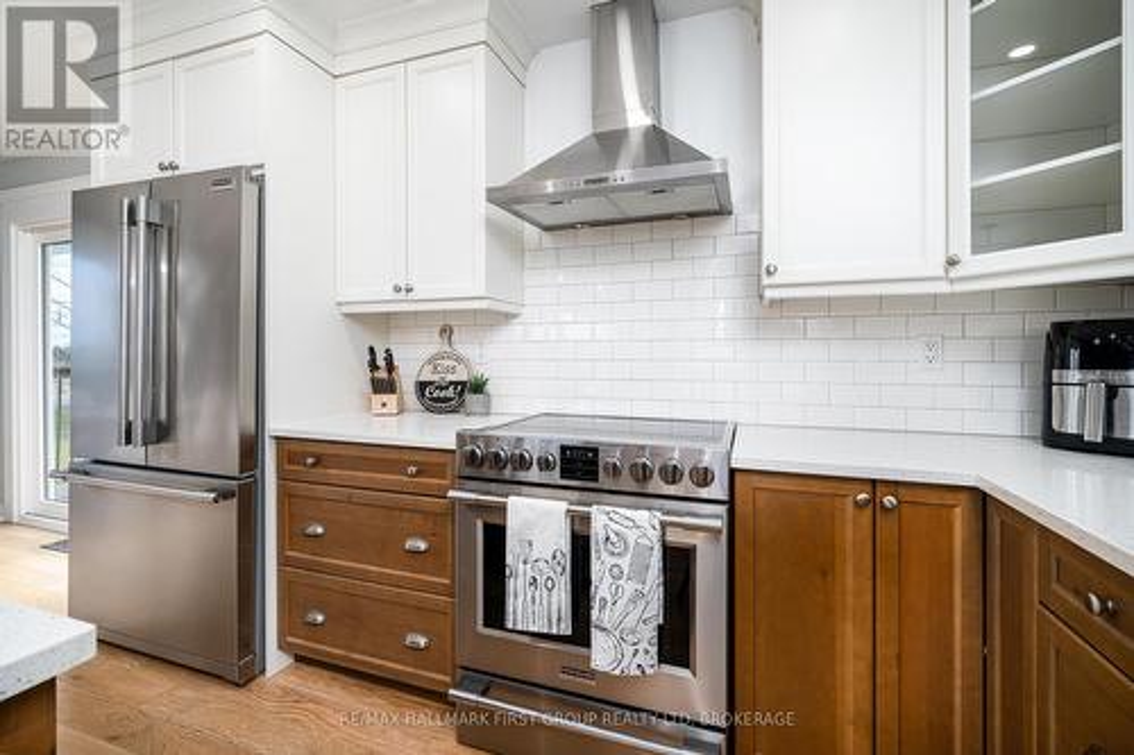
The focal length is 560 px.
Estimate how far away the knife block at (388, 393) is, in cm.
251.6
